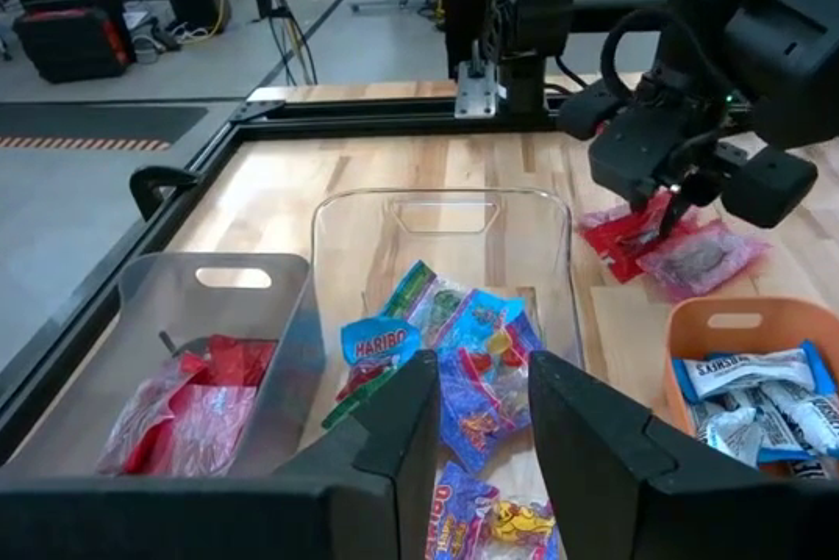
Operator: Along the line the hand is pointing, how far ahead of the fingertips does the red candy packet at column 619, row 232 lie? Report lengths in centimeters.
Robot: 32.0
Operator: Lateral shift needed to align the end effector with the orange tray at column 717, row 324? Report lengths in centimeters. Use signs: + is right.
Robot: 17.2
Operator: For the red candy packet at column 619, row 232, what's the left/right correction for the gripper? Report lengths in centimeters. Use signs: + is right.
Robot: 14.1
Operator: From where this photo was taken, how far away is the orange tray? Report lengths in centimeters.
Robot: 33.0
